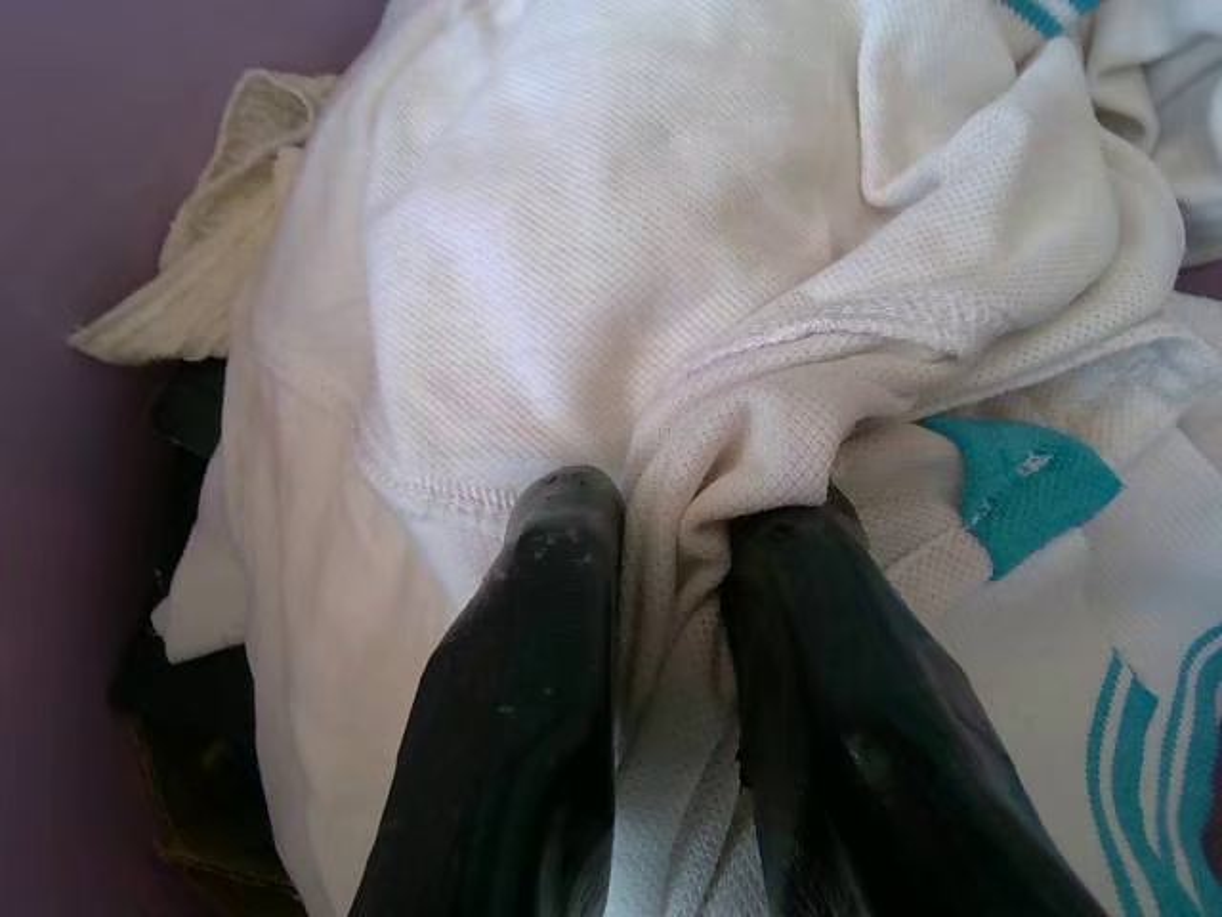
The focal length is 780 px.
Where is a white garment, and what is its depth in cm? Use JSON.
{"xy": [176, 319], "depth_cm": 17.8}
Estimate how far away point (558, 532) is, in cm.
7.3
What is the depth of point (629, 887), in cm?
8.2
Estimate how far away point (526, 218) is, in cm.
10.6
